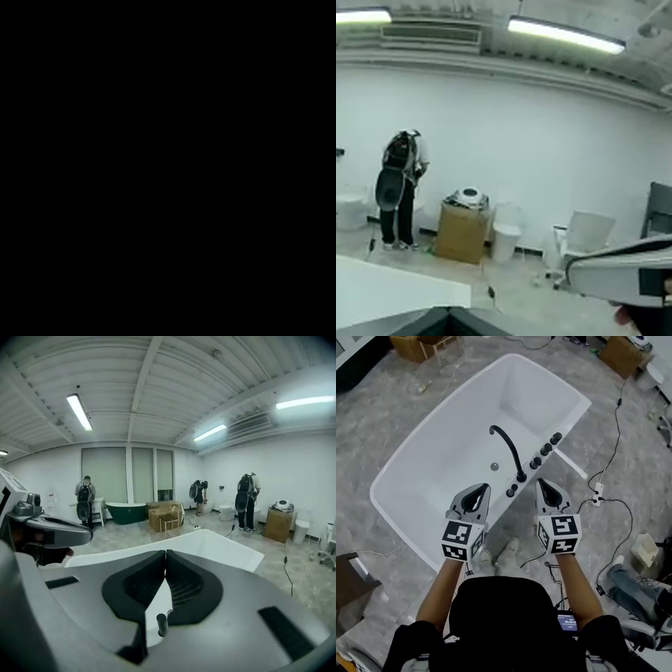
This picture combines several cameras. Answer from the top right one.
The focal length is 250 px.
**Question:** For this image, determine the depth of the spot at 636,77.
1. 40 centimetres 2. 84 centimetres 3. 366 centimetres 4. 175 centimetres
**Answer:** 3

**Question:** Is the spot at 418,17 nearer to the point the photo was taken from than the spot at 492,192?
1. Yes 2. No
**Answer:** 1

**Question:** Find the distance between the spot at 641,140 and the camera.
1. 227 centimetres 2. 385 centimetres
**Answer:** 2

**Question:** Given the spot at 435,107 and the spot at 607,17, return the one farther from the camera.
1. the spot at 435,107 2. the spot at 607,17
**Answer:** 1

**Question:** How far away does the spot at 448,131 sit from the point where this was shot?
1. 46 centimetres 2. 179 centimetres 3. 353 centimetres 4. 91 centimetres
**Answer:** 3

**Question:** Distance from the spot at 418,17 to the spot at 435,107?
1. 60 centimetres 2. 130 centimetres
**Answer:** 2

